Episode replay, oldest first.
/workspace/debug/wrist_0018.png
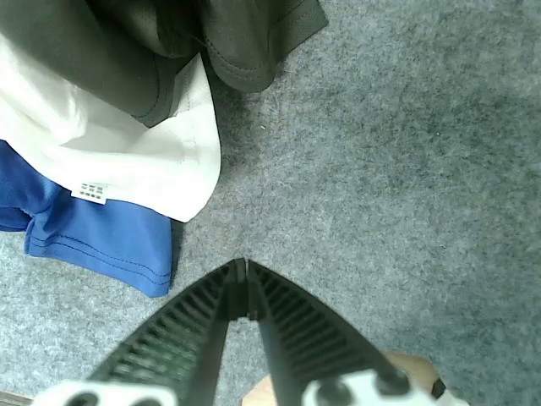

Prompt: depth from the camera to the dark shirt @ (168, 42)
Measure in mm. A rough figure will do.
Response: 164

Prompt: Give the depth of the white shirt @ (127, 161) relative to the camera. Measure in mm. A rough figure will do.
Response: 172

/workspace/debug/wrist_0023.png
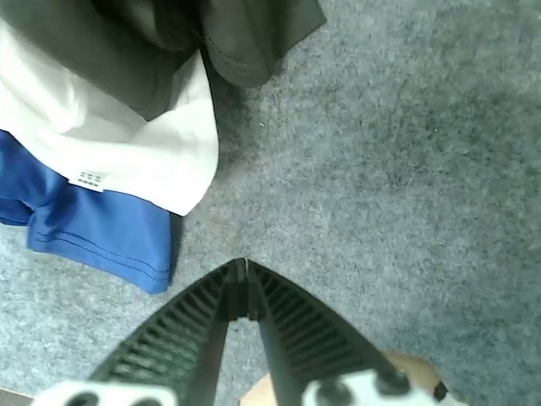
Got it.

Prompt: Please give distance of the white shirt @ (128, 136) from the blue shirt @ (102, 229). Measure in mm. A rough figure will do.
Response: 91

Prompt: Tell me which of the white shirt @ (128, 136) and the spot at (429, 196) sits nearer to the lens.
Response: white shirt @ (128, 136)

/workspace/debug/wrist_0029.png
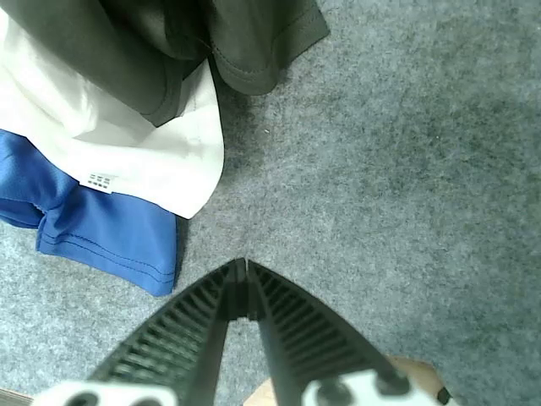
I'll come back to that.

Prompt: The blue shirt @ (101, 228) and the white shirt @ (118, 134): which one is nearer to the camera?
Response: white shirt

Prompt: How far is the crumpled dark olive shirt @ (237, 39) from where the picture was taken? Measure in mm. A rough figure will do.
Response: 184

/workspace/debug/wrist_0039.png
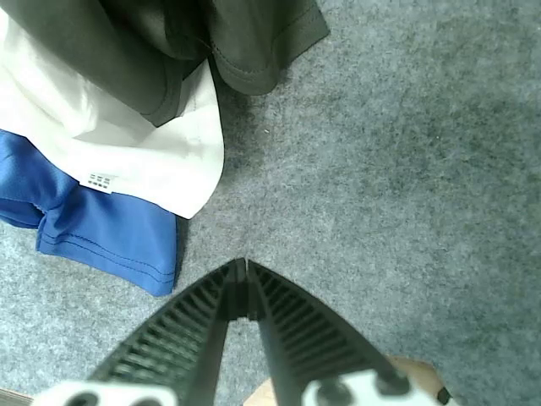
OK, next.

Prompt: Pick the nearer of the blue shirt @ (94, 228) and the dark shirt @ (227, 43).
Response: dark shirt

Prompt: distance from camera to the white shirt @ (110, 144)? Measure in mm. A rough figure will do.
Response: 180

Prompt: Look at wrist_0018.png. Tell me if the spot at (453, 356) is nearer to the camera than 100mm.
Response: nope

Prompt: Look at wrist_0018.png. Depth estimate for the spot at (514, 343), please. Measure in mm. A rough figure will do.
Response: 228

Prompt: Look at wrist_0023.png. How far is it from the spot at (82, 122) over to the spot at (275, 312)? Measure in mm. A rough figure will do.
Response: 131

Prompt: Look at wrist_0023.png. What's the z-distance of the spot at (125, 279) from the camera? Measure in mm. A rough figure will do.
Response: 254

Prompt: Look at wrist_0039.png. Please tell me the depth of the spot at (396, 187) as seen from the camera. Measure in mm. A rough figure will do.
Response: 230

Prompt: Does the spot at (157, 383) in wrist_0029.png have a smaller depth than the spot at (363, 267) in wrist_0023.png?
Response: yep

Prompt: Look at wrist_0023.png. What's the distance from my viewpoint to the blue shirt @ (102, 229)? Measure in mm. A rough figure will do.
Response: 252

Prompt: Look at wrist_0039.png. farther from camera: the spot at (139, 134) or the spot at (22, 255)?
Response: spot at (22, 255)

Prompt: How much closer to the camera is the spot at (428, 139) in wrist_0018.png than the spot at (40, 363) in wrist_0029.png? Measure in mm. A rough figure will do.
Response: 61

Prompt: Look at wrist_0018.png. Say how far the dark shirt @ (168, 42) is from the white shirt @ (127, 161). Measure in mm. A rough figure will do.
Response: 54

